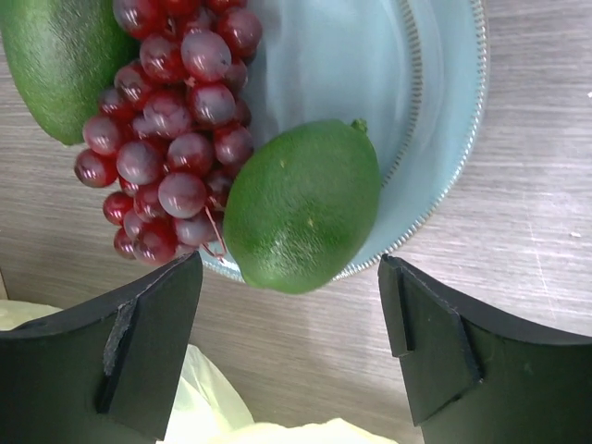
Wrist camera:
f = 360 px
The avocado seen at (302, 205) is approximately 0.073 m in width.
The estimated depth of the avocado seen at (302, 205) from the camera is 0.147 m.
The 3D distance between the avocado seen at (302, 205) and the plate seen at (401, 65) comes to 0.083 m.
